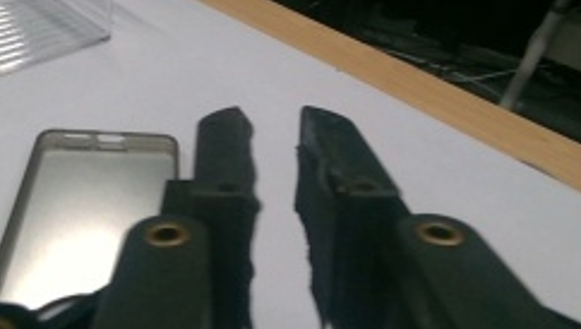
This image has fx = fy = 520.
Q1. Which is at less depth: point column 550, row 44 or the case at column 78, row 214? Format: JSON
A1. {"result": "case at column 78, row 214"}

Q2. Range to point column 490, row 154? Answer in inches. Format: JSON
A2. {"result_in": 14.3}

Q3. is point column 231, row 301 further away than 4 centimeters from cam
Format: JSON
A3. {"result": true}

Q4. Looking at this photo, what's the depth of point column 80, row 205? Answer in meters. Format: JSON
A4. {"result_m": 0.255}

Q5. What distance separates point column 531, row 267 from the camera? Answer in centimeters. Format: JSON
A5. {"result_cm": 29.2}

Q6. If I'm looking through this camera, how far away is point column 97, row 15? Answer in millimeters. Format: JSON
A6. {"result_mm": 381}

